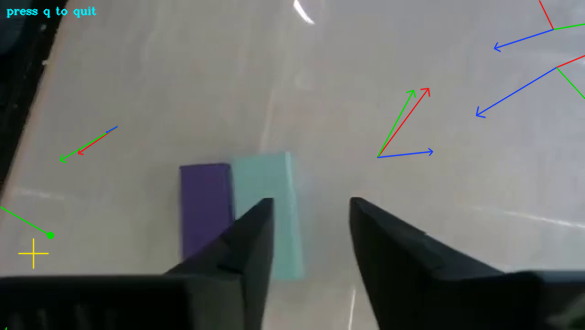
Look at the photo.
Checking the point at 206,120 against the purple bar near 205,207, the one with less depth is the purple bar near 205,207.
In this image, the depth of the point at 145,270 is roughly 5.9 in.
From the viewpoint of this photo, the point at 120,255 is 6.0 in away.
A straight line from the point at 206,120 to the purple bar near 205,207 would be 2.0 in long.
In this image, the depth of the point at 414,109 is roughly 6.7 in.
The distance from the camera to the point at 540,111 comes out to 6.7 in.
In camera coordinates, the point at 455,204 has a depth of 6.3 in.
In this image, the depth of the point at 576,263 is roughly 6.1 in.
